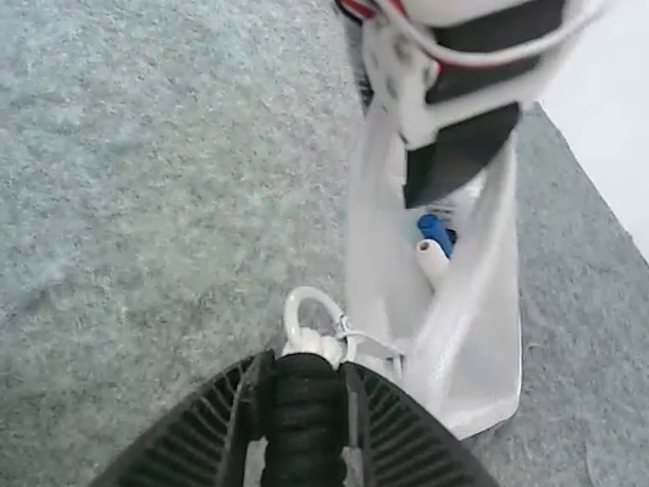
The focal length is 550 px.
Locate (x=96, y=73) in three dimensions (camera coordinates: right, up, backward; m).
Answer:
(-0.132, 0.098, -0.323)

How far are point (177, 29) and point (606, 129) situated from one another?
322 millimetres

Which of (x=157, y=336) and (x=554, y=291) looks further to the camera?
(x=554, y=291)

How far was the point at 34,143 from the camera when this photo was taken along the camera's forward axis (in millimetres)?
287

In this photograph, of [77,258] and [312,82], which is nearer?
[77,258]

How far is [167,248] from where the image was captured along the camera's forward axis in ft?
0.953

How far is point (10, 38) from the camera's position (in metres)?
0.309

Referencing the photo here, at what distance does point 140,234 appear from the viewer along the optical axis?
28.9 cm

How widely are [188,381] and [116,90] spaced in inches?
6.91

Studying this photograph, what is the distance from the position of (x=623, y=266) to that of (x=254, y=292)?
0.302m

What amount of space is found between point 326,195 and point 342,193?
12 millimetres

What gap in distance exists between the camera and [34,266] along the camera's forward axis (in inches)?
10.24

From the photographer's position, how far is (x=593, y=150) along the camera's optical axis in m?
0.438

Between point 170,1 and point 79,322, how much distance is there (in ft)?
0.760

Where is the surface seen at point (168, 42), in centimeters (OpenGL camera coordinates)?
(-10.0, 12.9, -35.8)

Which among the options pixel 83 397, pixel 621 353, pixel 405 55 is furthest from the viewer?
pixel 621 353

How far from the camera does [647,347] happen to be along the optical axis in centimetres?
40.1

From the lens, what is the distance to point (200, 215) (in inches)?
12.14

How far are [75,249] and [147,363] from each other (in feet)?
0.221

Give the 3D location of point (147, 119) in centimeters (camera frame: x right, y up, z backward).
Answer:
(-10.3, 7.2, -32.3)

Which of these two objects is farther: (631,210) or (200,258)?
(631,210)

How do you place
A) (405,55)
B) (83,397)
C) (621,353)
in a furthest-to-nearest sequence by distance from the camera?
1. (621,353)
2. (83,397)
3. (405,55)

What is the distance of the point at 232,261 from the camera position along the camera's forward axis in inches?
11.85
